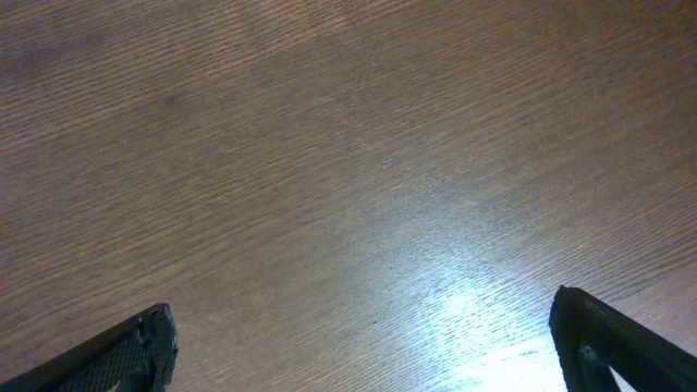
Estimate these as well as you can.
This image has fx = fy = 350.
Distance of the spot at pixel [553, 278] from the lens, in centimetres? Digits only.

27.1

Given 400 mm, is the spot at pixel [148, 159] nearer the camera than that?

yes

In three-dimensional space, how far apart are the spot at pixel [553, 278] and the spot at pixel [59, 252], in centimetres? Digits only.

33.2

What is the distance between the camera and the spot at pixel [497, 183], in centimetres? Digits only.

25.1

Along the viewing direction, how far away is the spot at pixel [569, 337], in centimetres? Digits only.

8.2

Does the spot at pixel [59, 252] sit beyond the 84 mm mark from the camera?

yes

